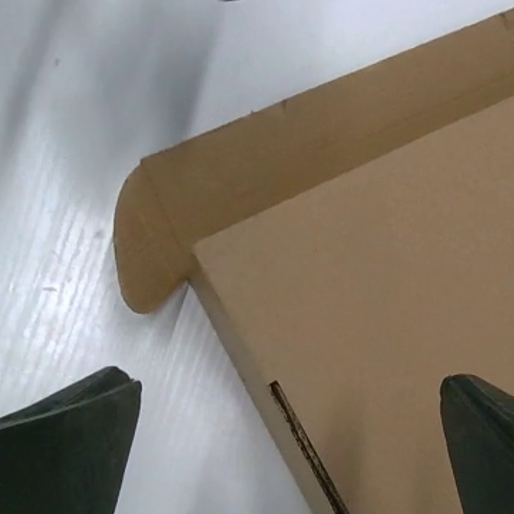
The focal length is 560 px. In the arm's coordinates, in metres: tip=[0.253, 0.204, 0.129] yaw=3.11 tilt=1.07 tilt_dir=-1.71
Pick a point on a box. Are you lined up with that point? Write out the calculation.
Box: pixel (483, 294)
Where the gripper would land if it went straight down: (240, 402)
Error right in the image ≈ 0.094 m
Error up in the image ≈ 0.044 m
Image right, in the arm's axes = (cos(yaw), sin(yaw)) = (cos(3.11), sin(3.11)) = (-1.000, 0.032)
Image up, in the arm's axes = (-sin(yaw), cos(yaw)) = (-0.032, -1.000)
Move = error right × image right + error up × image up = 0.094 × (-1.000, 0.032) + 0.044 × (-0.032, -1.000) = (-0.095, -0.041) m
New position = tip + move = (0.253, 0.204) + (-0.095, -0.041) = (0.158, 0.163) m
Distance to move = √((-0.095)² + (-0.041)²) = 0.103 m
Lined up (within 0.02 m)? 0.103 ≥ 0.02, so no
